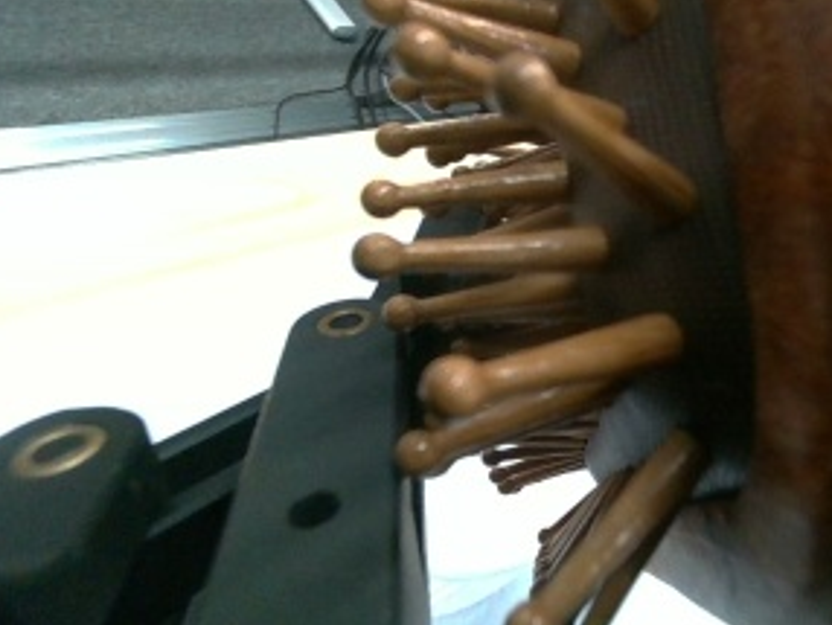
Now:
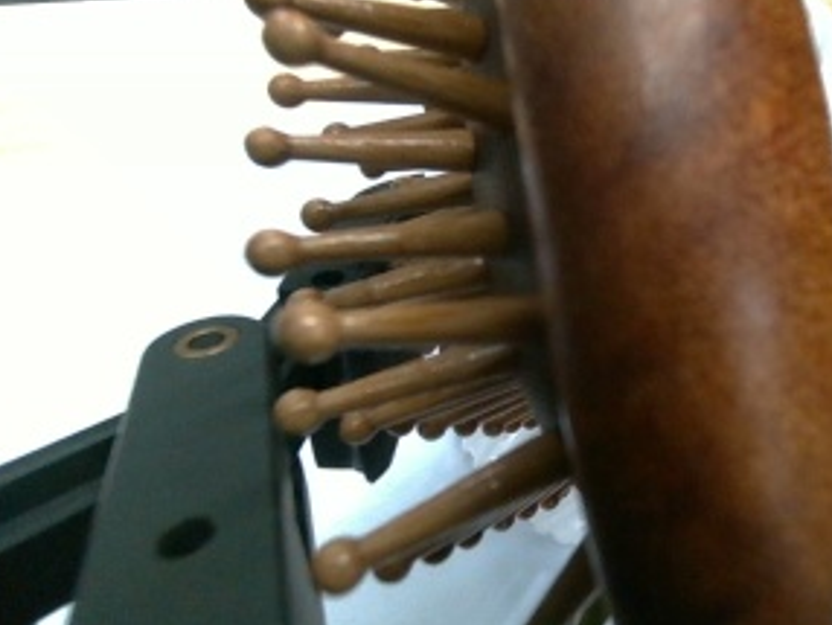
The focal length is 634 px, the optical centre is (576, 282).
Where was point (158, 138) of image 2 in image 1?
[44, 312]
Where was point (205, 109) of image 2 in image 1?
[80, 275]
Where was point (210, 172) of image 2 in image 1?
[93, 340]
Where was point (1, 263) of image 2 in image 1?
out of view
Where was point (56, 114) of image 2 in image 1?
out of view
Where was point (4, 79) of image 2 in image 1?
out of view
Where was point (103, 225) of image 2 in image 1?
out of view
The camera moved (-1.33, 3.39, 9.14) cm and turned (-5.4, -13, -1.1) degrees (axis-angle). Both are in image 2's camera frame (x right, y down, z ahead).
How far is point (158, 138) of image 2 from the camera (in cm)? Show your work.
Match in image 1: (44, 312)
Lens distortion: small
Without the rotation = (44, 312) rotated by (5.4, 13, 1.1) degrees = (253, 244)
Disparity in y = 244 - 138 = 106 px
Pixels from centre = 244 - 282 = -38 px
Depth = (focal length * move down - pixels from centre * move ahead) / disparity = (634 * 3.39 - (-38) * 9.14) / 106 = (2149.26 - (-347.32)) / 106 = 2496.58 / 106 = 23.6 cm
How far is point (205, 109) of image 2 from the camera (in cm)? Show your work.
Match in image 1: (80, 275)
Lens distortion: small
Without the rotation = (80, 275) rotated by (5.4, 13, 1.1) degrees = (279, 213)
Disparity in y = 213 - 109 = 104 px
Pixels from centre = 213 - 282 = -69 px
Depth = (focal length * move down - pixels from centre * move ahead) / disparity = (634 * 3.39 - (-69) * 9.14) / 104 = (2149.26 - (-630.66)) / 104 = 2779.92 / 104 = 26.7 cm
